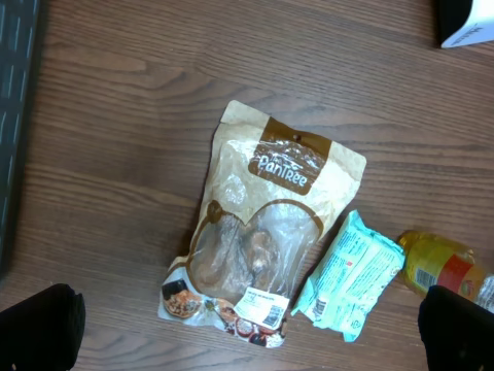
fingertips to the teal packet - 27.3cm
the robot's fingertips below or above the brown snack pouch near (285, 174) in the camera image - below
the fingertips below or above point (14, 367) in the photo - above
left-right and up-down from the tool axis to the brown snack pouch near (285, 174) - 4.4cm right / 6.3cm down
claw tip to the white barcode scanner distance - 34.0cm
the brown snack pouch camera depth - 33.2cm
